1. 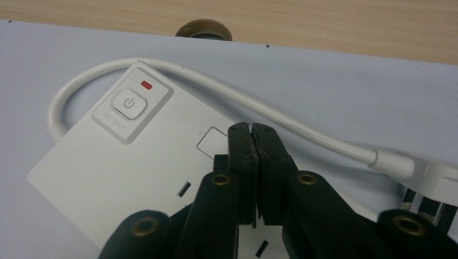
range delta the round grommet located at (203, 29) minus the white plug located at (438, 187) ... 102 mm
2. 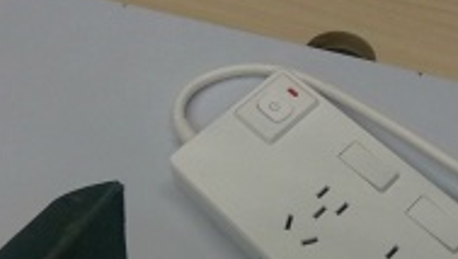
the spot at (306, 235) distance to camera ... 244 mm
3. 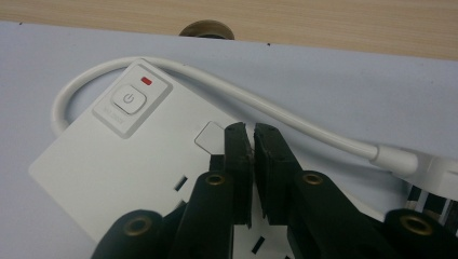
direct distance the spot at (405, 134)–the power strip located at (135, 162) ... 153 mm
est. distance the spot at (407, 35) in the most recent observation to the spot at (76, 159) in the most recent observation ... 254 mm
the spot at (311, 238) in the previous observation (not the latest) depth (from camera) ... 243 mm
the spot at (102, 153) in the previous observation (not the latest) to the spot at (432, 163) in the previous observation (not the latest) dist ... 186 mm
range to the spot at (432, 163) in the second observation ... 283 mm
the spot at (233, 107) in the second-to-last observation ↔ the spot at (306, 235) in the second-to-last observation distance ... 83 mm
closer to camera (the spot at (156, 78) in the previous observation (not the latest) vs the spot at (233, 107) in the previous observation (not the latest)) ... the spot at (233, 107) in the previous observation (not the latest)
